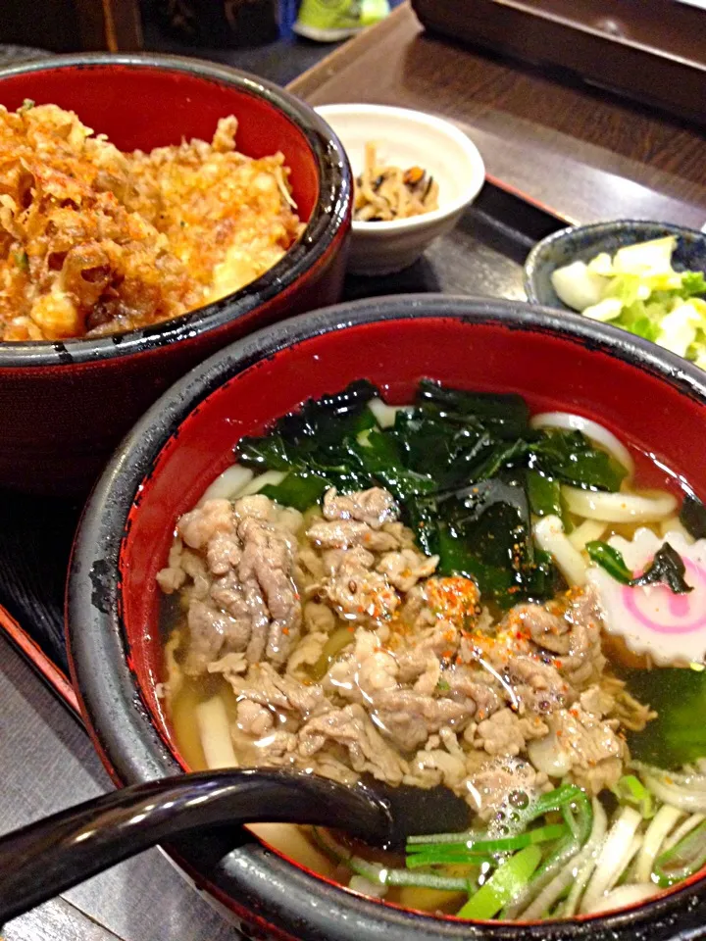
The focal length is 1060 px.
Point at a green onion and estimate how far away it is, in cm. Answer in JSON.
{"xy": [481, 845], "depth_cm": 26.2}
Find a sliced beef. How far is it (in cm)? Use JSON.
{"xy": [236, 580], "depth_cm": 29.5}
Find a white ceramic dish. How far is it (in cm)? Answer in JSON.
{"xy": [406, 152], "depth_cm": 46.8}
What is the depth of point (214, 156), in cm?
39.8
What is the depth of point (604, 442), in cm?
33.5
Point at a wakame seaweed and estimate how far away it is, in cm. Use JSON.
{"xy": [442, 476], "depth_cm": 33.0}
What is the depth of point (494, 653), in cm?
28.7
